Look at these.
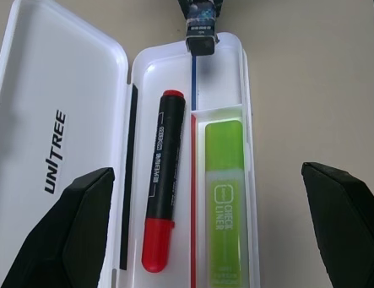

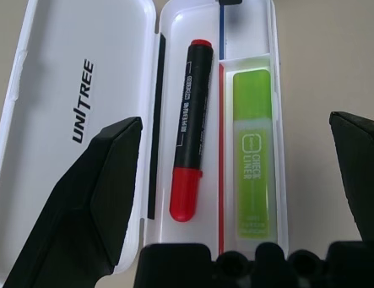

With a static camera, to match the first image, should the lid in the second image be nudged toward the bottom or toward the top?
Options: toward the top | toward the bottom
toward the bottom

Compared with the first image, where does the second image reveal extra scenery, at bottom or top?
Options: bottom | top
bottom

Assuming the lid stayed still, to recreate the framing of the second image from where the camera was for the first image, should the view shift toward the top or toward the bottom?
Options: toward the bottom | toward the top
toward the bottom

